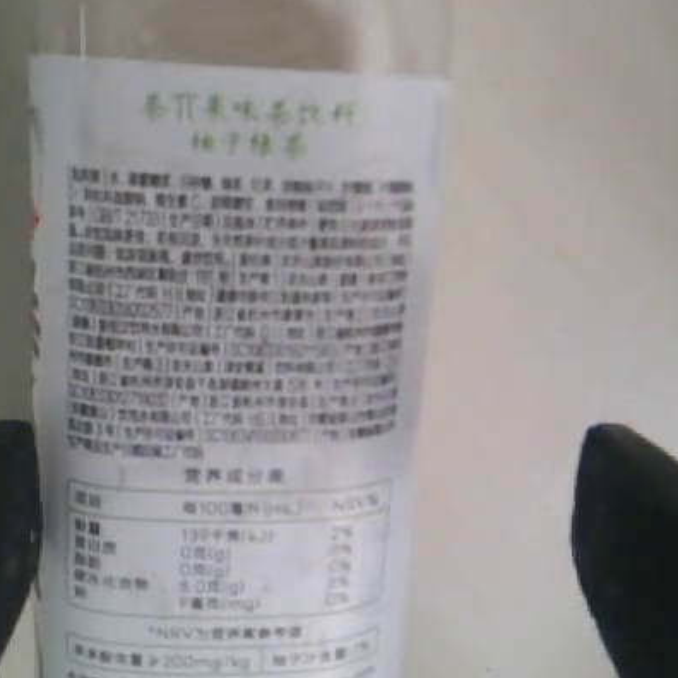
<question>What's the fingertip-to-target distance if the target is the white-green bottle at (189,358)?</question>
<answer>approximately 2.7 centimeters</answer>
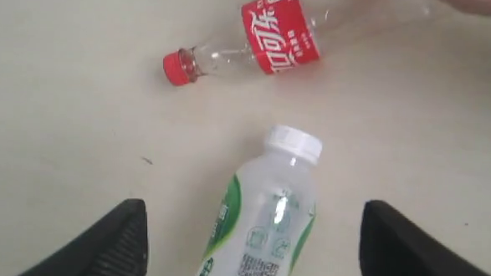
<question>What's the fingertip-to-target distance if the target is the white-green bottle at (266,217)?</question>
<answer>approximately 13.7 centimeters</answer>
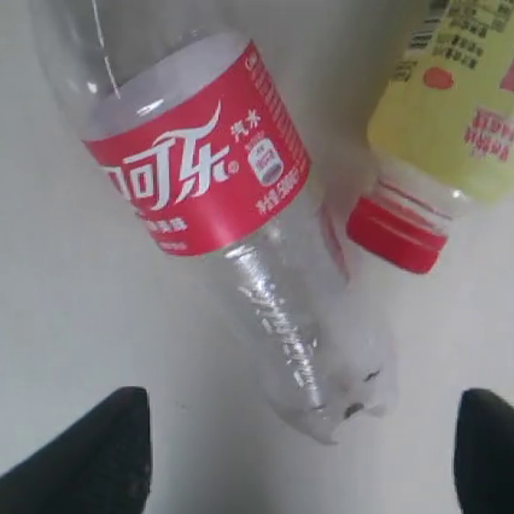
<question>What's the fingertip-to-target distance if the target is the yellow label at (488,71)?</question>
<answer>approximately 15.0 centimeters</answer>
